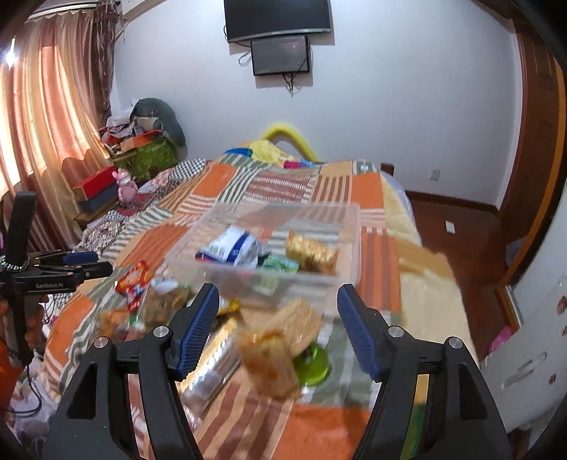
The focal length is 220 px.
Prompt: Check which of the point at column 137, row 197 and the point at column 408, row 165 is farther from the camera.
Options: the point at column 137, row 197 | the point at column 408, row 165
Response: the point at column 408, row 165

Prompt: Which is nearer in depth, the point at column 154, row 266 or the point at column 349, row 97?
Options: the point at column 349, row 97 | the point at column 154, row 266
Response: the point at column 154, row 266

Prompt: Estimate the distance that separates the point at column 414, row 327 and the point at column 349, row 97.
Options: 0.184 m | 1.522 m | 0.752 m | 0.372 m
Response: 1.522 m

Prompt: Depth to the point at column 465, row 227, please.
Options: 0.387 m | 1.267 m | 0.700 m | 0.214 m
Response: 1.267 m

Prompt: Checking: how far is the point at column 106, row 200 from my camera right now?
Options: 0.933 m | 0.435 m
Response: 0.933 m

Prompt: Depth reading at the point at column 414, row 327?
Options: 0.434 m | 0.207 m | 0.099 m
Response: 0.207 m

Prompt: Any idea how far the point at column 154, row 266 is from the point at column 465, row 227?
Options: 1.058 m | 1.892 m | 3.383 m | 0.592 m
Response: 1.892 m

